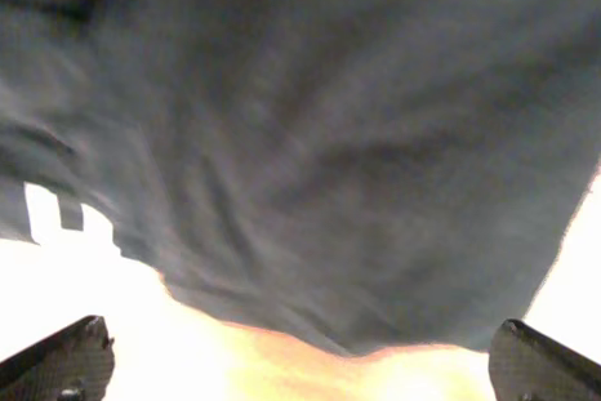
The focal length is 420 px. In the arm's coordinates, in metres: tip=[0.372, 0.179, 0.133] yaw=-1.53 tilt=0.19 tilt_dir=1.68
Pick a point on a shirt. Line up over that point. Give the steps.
Shirt: pixel (342, 148)
Where the gripper would land: (353, 138)
Offset right in the picture ≈ -0.006 m
Offset up in the picture ≈ -0.007 m
Picture right, in the arm's axes = (cos(yaw), sin(yaw)) = (cos(-1.53), sin(-1.53)) = (0.041, -0.999)
Picture up, in the arm's axes = (-sin(yaw), cos(yaw)) = (0.999, 0.041)
Move = offset right × picture right + offset up × picture up = -0.006 × (0.041, -0.999) + (-0.007) × (0.999, 0.041) = (-0.007, 0.006) m
Target = tip + move = (0.372, 0.179) + (-0.007, 0.006) = (0.365, 0.185) m
Length of the move = √((-0.007)² + 0.006²) = 0.009 m
Lined up to begin with (within 0.02 m)? 0.009 < 0.02, so yes
